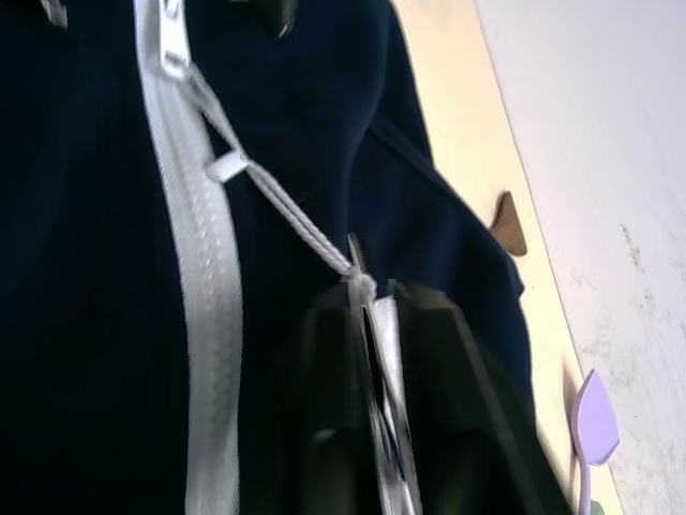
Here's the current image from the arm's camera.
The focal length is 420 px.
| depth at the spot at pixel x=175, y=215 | 0.094m |
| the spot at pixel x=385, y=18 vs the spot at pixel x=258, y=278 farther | the spot at pixel x=385, y=18 |
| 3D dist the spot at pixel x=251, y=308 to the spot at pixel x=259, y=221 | 0.022m |
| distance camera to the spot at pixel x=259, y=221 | 0.104m |
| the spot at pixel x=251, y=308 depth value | 0.096m |
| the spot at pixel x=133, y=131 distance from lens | 0.097m |
